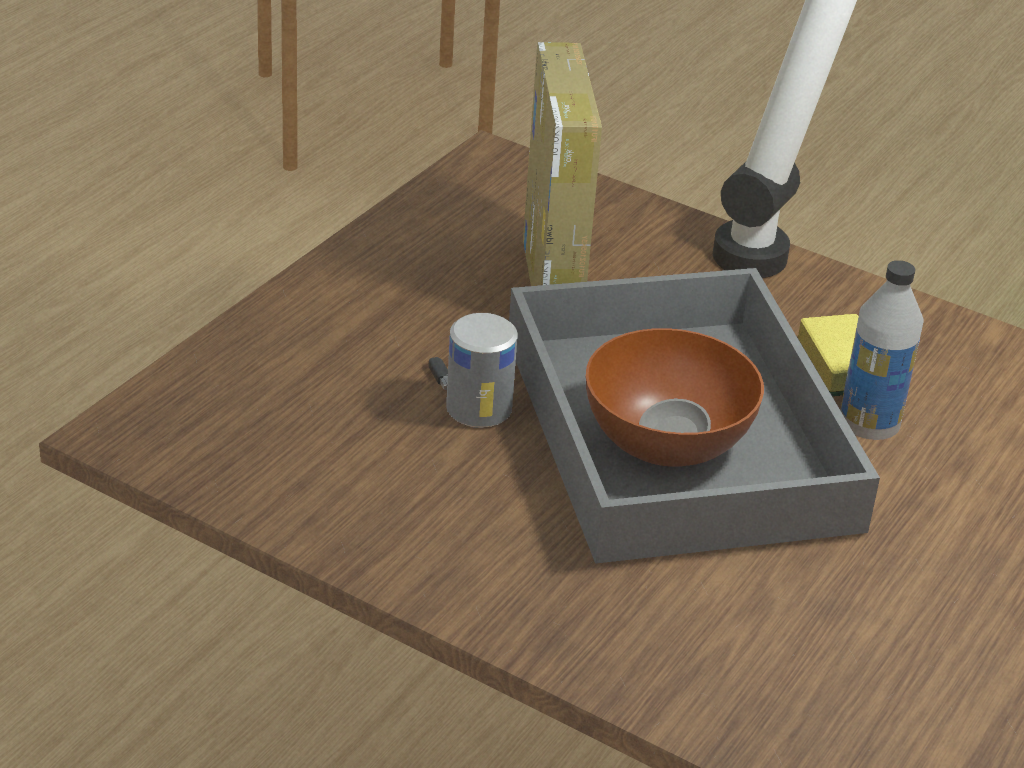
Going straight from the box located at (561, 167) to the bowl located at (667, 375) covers 26 centimetres.
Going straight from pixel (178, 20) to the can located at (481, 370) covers 236 centimetres.
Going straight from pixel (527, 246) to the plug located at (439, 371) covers 28 centimetres.
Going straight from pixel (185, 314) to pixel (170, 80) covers 84 centimetres.
